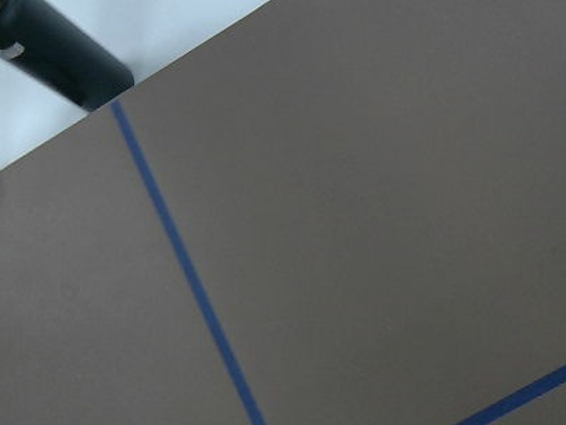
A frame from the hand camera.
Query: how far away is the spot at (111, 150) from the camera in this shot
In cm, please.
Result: 60.8 cm
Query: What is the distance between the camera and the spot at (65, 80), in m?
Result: 0.662 m
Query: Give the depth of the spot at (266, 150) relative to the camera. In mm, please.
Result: 554 mm
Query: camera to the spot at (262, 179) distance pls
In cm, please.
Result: 54.8 cm
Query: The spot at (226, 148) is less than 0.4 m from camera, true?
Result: No
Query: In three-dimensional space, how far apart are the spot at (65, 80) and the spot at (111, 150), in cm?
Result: 10.8 cm
